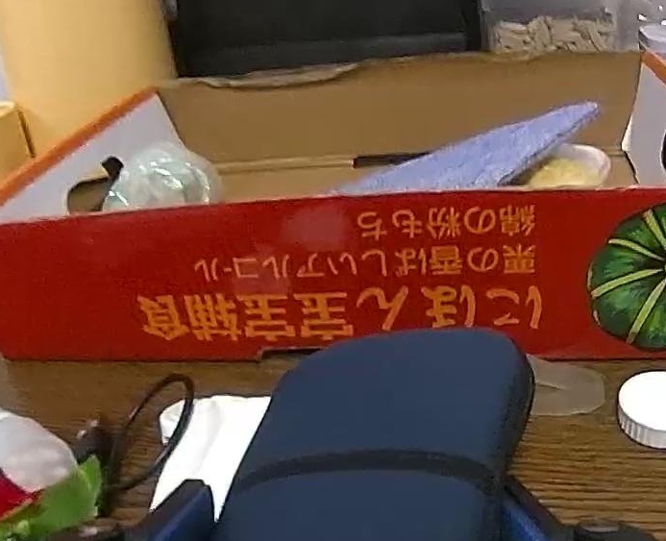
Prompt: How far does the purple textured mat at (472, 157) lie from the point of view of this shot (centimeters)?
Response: 27.3 cm

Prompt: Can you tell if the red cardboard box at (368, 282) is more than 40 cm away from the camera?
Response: no

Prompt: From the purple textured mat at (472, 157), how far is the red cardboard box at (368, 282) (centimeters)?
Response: 6.8 cm

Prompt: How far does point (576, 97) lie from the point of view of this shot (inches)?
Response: 16.5 in

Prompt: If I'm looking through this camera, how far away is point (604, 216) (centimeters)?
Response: 22.2 cm

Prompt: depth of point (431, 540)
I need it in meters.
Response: 0.110 m

